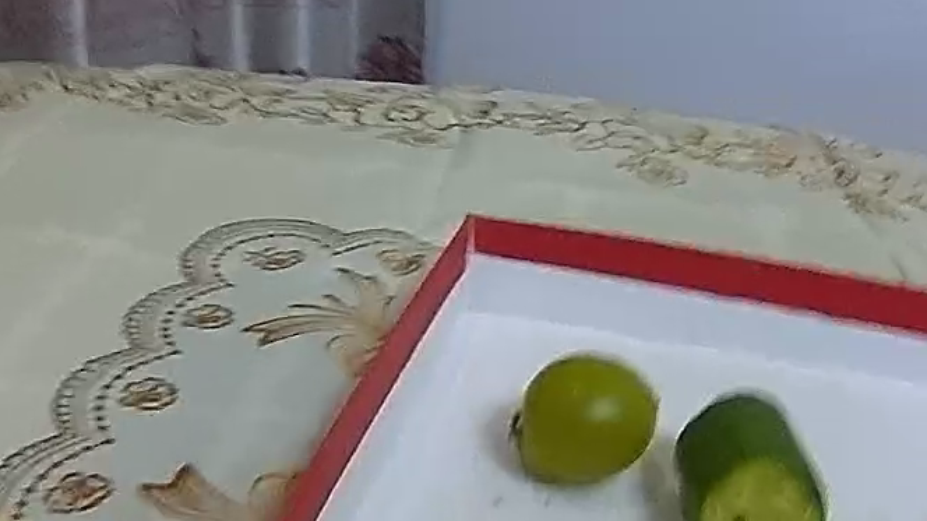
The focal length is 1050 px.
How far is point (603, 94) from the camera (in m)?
1.248
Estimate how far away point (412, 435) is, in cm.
29.4
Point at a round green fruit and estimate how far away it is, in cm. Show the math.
Position in the image: (589, 419)
Edges: (514, 420), (656, 420)
Span in pixels = 656 - 514 = 142 px
Real span: about 3.7 cm
Distance = focal length * real span / span in pixels = 1050 * 3.7 / 142 = 27.4 cm
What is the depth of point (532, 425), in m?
0.267
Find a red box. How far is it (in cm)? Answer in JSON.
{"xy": [820, 289], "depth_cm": 33.1}
